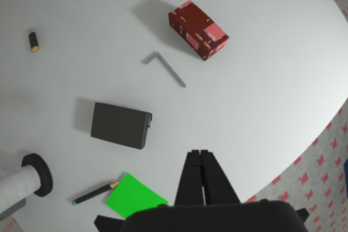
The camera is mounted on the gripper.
How far laterally do the gripper fingers have to travel to be aligned with the tile near x=133, y=197?
A) left by 94 millimetres
B) right by 94 millimetres
A
What left/right and up/down correction puts the hex key near x=167, y=66 dead ahead of the jaws?
A) left by 35 millimetres, up by 68 millimetres
B) right by 35 millimetres, down by 68 millimetres
C) right by 35 millimetres, up by 68 millimetres
D) left by 35 millimetres, down by 68 millimetres
A
aligned with the bolt near x=150, y=122 within 30 millimetres?
A) No
B) Yes
A
